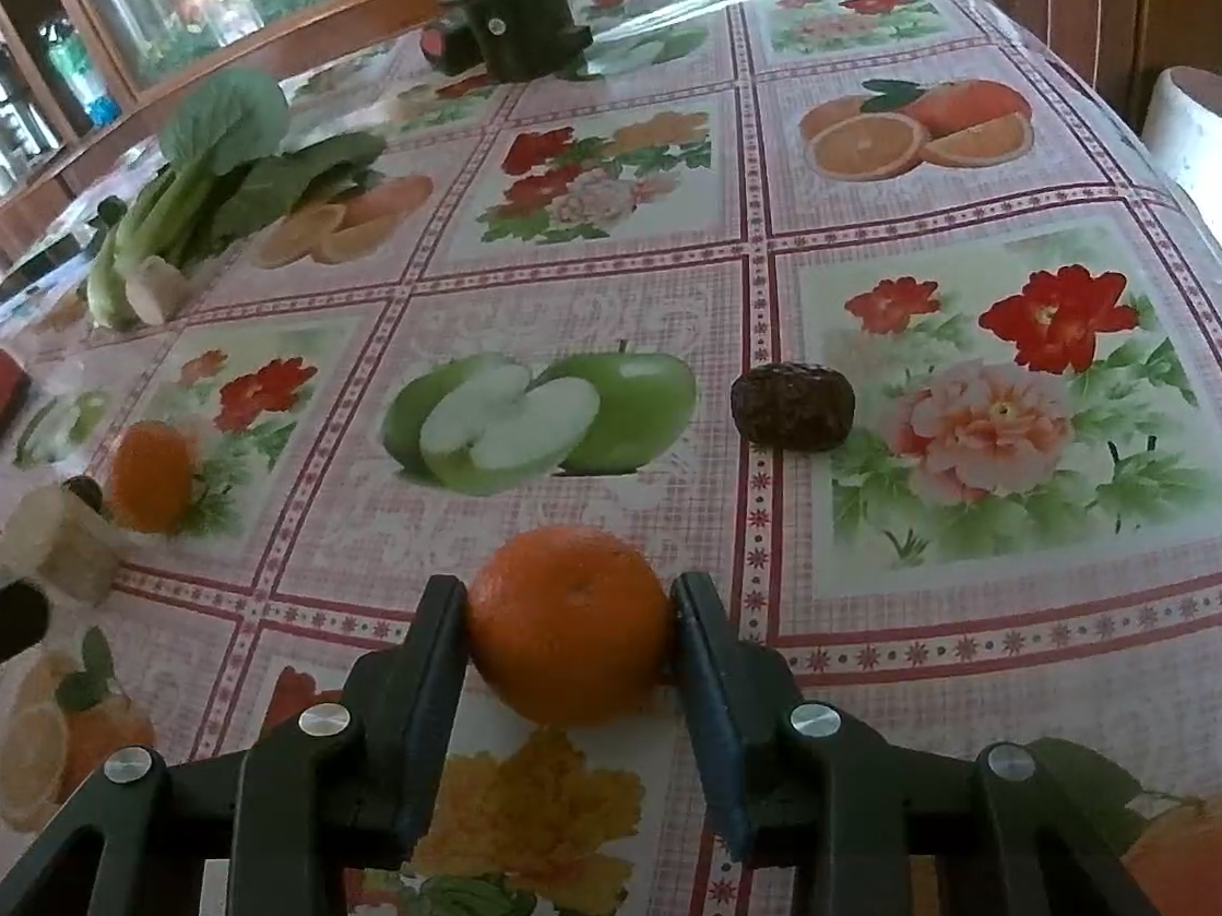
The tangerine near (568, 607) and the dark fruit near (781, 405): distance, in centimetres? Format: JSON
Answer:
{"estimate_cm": 6.3}
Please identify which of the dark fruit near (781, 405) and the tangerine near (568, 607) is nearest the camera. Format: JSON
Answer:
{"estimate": "tangerine"}
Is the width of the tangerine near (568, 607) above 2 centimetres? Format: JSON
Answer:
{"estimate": true}
